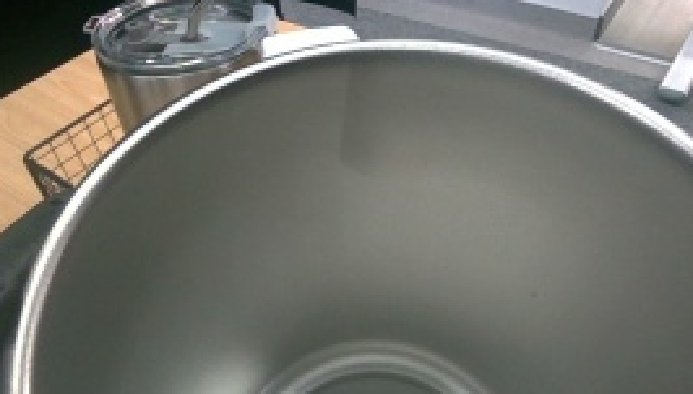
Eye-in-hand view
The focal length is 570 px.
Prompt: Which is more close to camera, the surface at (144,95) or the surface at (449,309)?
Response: the surface at (449,309)

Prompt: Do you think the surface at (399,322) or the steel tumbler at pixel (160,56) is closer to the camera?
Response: the surface at (399,322)

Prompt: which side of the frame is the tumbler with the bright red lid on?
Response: It's at the top left, but its lid is clear, not red.

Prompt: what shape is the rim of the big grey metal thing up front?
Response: Its rim is round, though part of it is cut off by the frame.

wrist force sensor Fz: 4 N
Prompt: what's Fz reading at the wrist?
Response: 4 N

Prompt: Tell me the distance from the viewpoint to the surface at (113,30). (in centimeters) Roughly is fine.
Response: 26 centimeters

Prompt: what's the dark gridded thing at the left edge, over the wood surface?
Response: a wire basket

